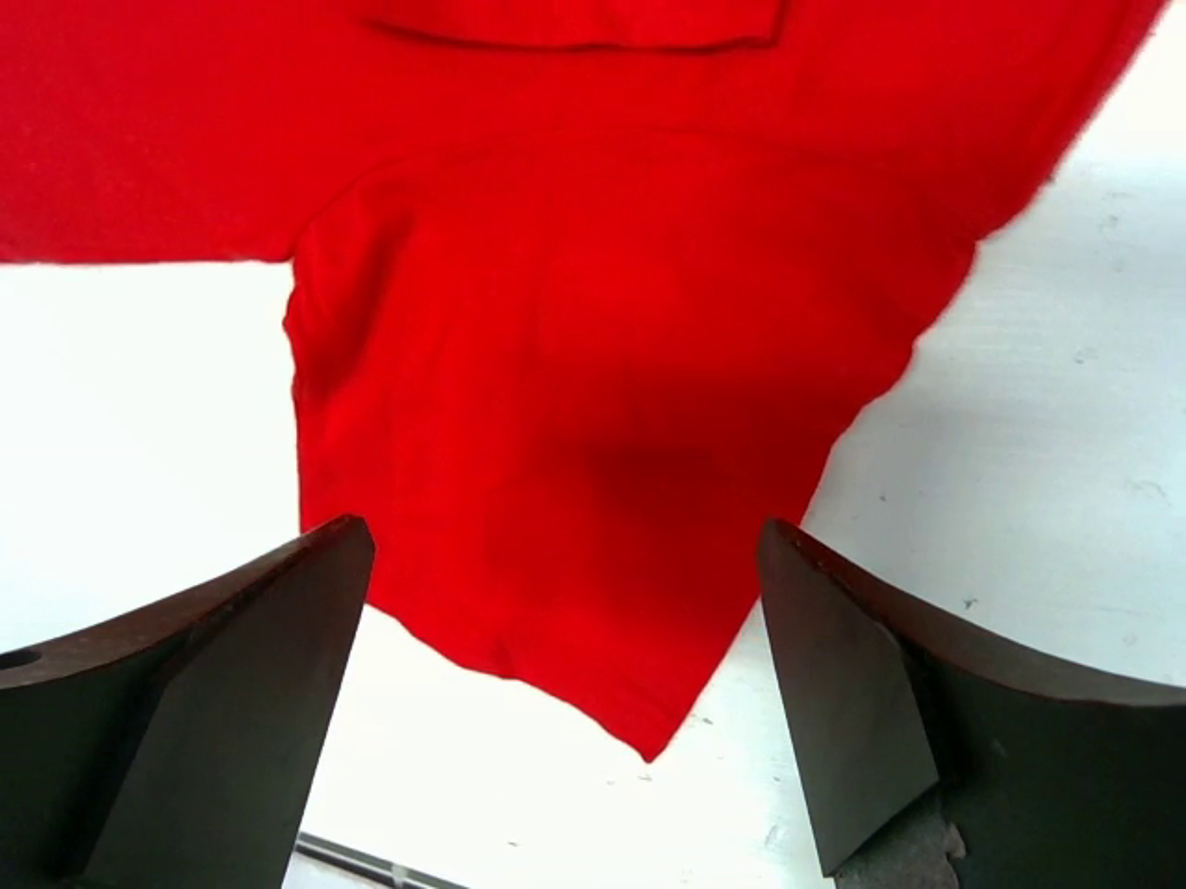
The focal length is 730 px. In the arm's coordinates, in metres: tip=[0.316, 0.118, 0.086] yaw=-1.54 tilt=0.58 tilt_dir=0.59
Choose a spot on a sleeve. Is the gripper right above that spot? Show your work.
Sleeve: pixel (612, 463)
Spot straight below the gripper: (656, 417)
Gap right in the image ~ -0.014 m
Gap up in the image ~ -0.018 m
Image right, in the arm's axes = (cos(yaw), sin(yaw)) = (cos(-1.54), sin(-1.54)) = (0.031, -1.000)
Image up, in the arm's axes = (-sin(yaw), cos(yaw)) = (1.000, 0.031)
Move = gap right * image right + gap up * image up = -0.014 * (0.031, -1.000) + (-0.018) * (1.000, 0.031) = (-0.018, 0.013) m
New position = tip + move = (0.316, 0.118) + (-0.018, 0.013) = (0.298, 0.131) m
Distance to move = sqrt((-0.018)**2 + 0.013**2) = 0.022 m
Lined up (within 0.02 m)? 0.022 >= 0.02, so no
